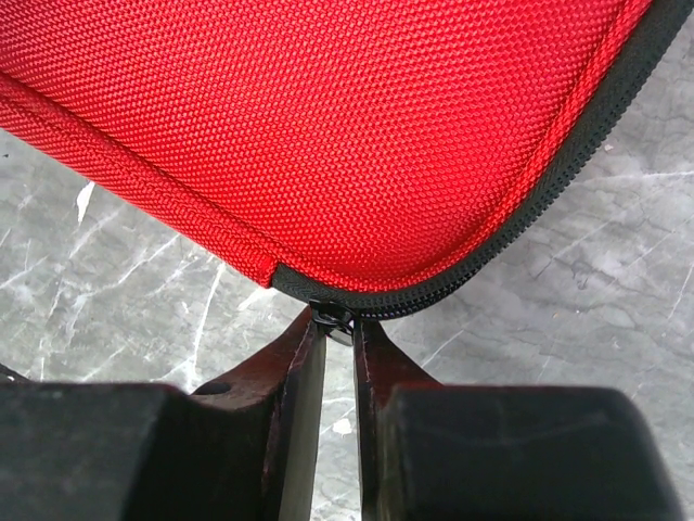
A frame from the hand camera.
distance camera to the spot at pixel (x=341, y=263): 116 mm.
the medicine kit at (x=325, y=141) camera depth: 108 mm.
